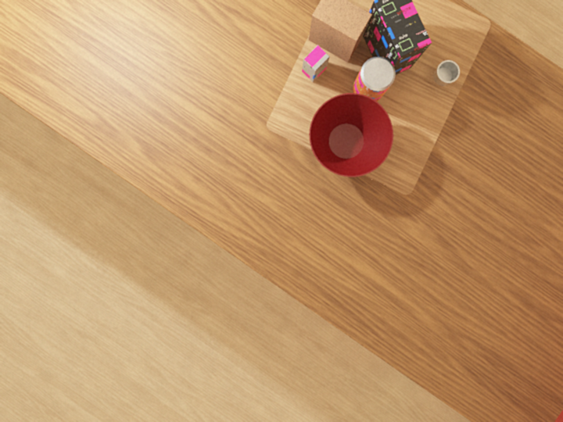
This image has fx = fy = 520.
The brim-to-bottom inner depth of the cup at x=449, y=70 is 0.032 m.
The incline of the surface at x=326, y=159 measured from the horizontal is 61 degrees.
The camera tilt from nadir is 1 degree.
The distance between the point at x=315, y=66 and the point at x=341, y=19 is 0.101 m.
